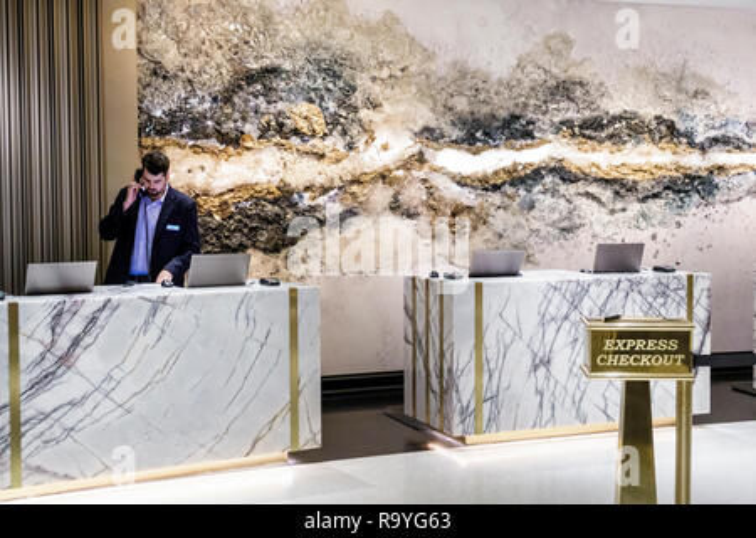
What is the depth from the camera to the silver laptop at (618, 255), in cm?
541.8
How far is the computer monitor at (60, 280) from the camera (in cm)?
409.8
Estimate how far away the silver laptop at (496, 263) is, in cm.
516.0
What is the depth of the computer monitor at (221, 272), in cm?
444.5
